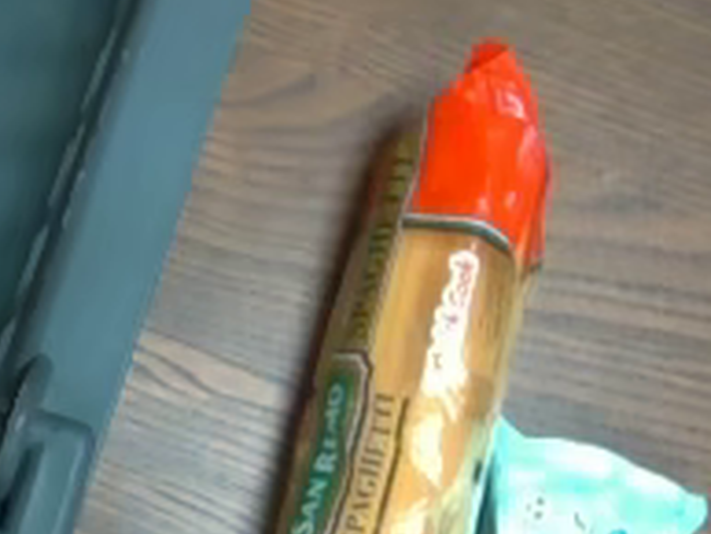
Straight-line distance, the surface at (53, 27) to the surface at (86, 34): 1.3 centimeters.
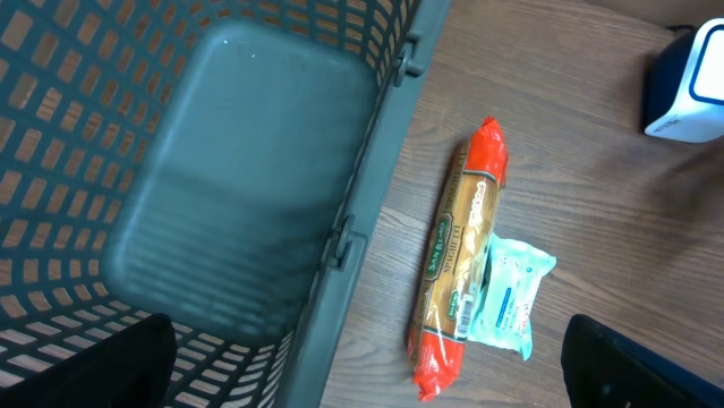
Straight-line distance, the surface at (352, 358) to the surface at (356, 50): 36.3 centimeters.
